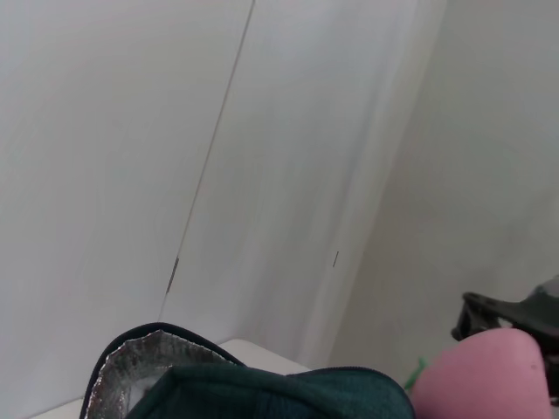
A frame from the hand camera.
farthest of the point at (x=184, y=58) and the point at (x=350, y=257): The point at (x=350, y=257).
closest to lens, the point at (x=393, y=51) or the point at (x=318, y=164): The point at (x=318, y=164).
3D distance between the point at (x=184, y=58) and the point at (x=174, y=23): 1.5 inches.
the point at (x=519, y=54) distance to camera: 58.1 inches.
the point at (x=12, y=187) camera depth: 14.7 inches.
